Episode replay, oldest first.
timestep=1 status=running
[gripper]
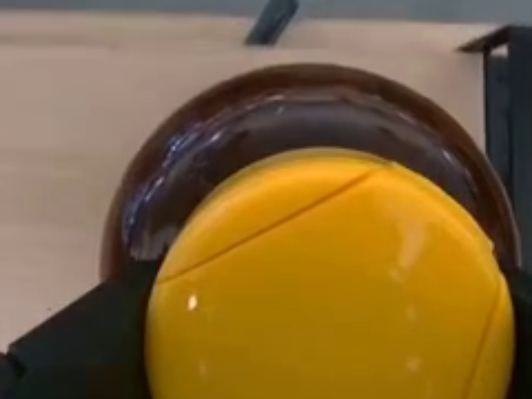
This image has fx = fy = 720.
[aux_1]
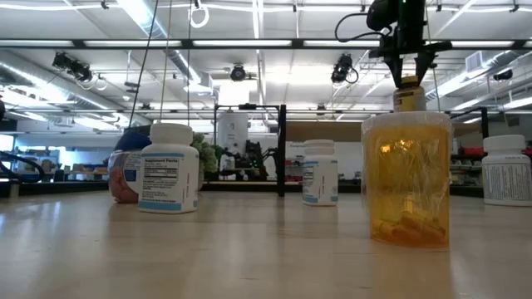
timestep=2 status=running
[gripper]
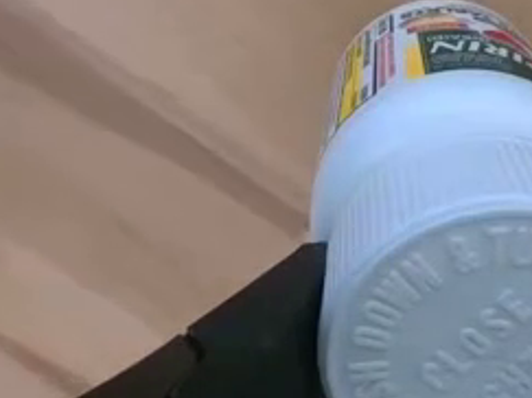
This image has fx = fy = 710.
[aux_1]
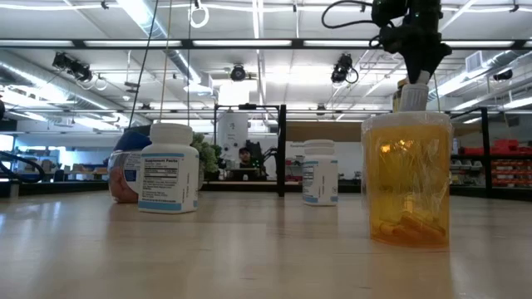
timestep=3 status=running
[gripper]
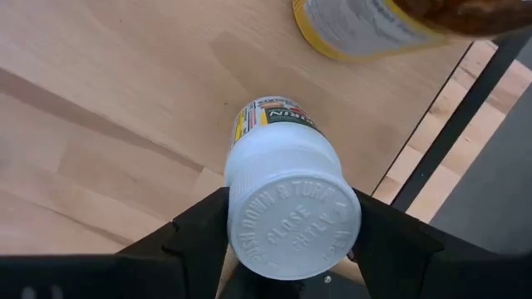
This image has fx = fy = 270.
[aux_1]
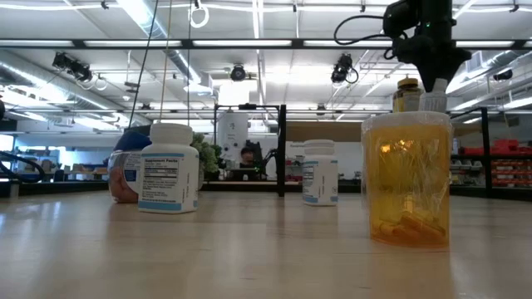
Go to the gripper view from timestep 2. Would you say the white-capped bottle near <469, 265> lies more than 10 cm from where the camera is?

no

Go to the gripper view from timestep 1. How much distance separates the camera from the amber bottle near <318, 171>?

approximately 8.6 cm

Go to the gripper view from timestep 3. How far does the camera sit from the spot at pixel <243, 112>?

approximately 14.9 cm

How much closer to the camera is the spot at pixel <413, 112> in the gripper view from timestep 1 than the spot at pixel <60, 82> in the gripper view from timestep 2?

23.4 cm

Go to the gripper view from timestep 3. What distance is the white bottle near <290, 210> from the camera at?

approximately 8.3 cm

